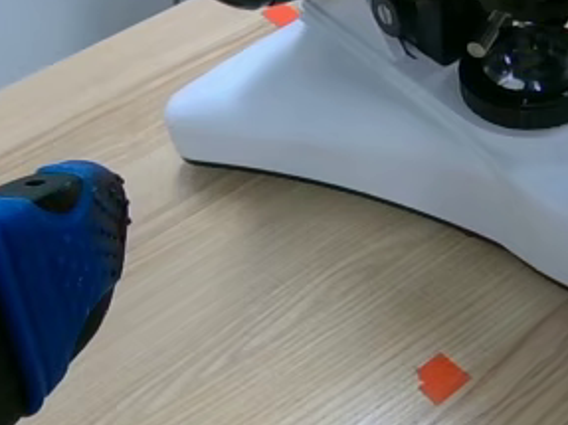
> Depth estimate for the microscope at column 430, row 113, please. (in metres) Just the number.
0.357
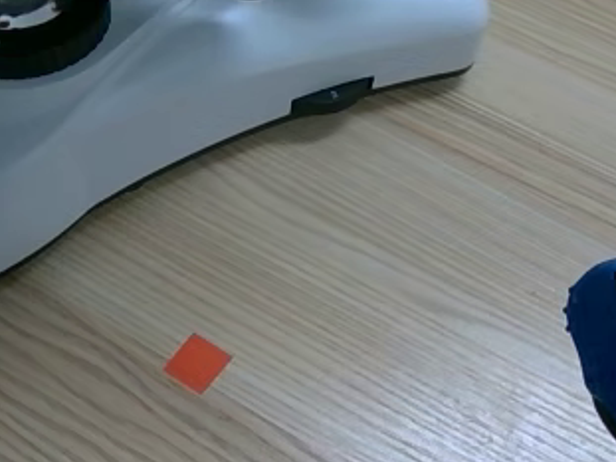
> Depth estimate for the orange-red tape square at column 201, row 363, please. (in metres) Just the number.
0.302
